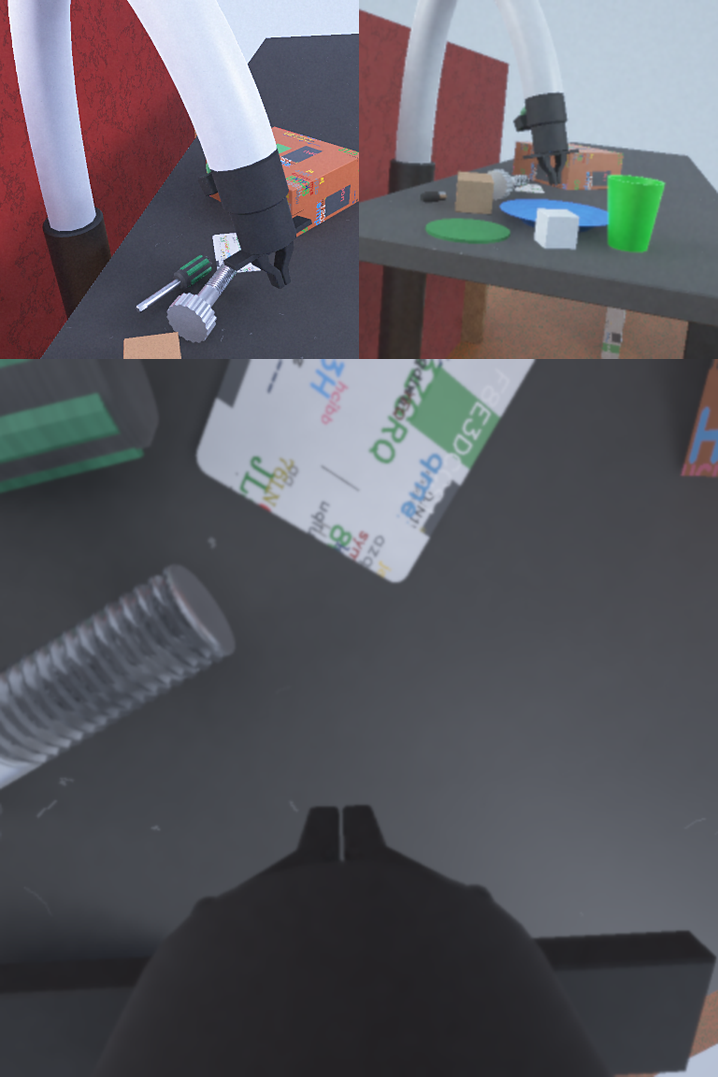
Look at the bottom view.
extra depth of point (303, 806) over the bolt seen at (21, 733): 6.2 centimetres
depth to point (219, 362): 8.5 centimetres
distance camera to point (543, 417): 10.0 centimetres
point (564, 759) distance to camera: 15.5 centimetres
distance from camera to point (469, 408): 9.6 centimetres
camera depth of point (195, 763): 12.8 centimetres
distance between point (219, 362) and the bolt seen at (21, 733): 8.1 centimetres
